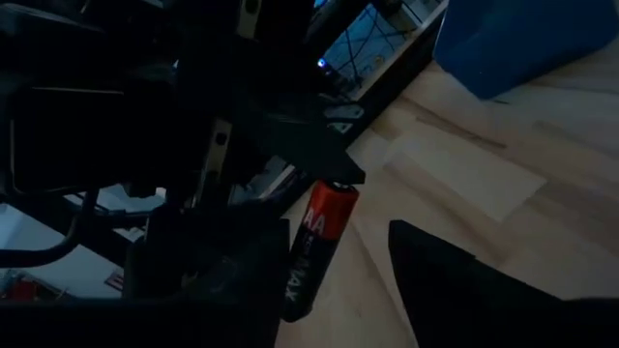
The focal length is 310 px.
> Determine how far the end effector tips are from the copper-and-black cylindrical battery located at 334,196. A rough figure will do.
approx. 16 millimeters
